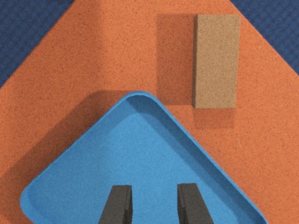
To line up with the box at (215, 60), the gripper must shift right.
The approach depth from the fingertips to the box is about 17.9cm.
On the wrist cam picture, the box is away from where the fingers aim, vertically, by 5.0cm up.
